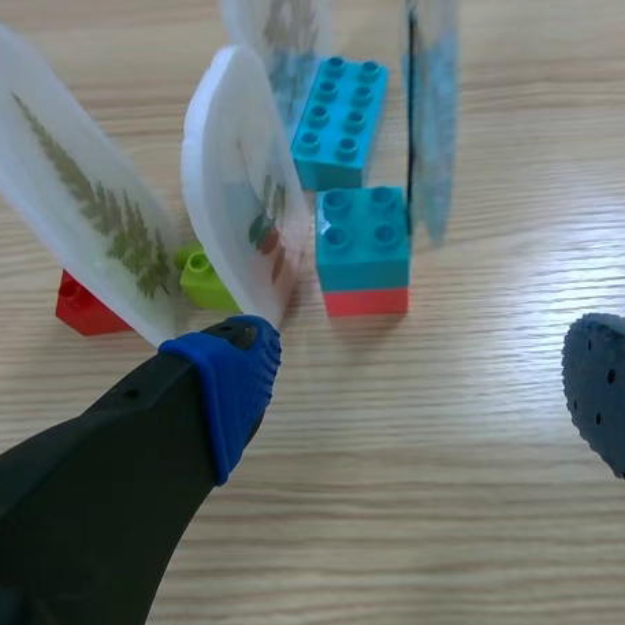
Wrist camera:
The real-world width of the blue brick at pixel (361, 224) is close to 3 cm.
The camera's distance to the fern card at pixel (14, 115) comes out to 13 cm.
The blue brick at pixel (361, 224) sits 17 cm from the camera.
